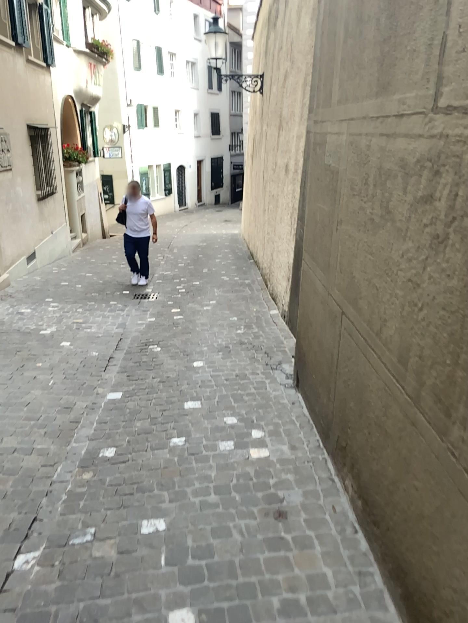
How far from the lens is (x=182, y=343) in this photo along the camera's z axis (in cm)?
488

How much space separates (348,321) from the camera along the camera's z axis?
250 centimetres

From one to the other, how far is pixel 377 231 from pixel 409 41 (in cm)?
67

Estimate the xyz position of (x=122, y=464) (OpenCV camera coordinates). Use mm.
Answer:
(-603, 871, 2809)

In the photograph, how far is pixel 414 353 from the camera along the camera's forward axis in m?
1.69

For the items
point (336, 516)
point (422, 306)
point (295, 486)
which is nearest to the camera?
point (422, 306)

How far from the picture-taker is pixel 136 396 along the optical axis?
3701 mm

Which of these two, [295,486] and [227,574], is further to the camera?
[295,486]

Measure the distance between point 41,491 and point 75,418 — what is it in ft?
2.68

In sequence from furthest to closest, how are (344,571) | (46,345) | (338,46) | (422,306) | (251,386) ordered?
1. (46,345)
2. (251,386)
3. (338,46)
4. (344,571)
5. (422,306)

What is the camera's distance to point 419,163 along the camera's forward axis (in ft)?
5.39

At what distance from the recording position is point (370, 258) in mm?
2150

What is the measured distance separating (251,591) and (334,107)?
7.74ft

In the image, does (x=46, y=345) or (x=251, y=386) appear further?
(x=46, y=345)

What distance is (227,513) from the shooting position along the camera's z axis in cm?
236

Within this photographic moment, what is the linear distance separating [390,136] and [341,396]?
4.30 feet

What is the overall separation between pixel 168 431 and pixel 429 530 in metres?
1.91

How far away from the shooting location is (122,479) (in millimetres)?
2670

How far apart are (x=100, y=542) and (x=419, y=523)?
133 centimetres

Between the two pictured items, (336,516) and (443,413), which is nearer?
(443,413)

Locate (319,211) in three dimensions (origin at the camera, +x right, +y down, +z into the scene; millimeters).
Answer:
(522, -563, 3131)

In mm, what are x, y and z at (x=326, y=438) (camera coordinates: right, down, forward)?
(535, 763, 2955)

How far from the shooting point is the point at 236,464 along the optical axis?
2.77 meters
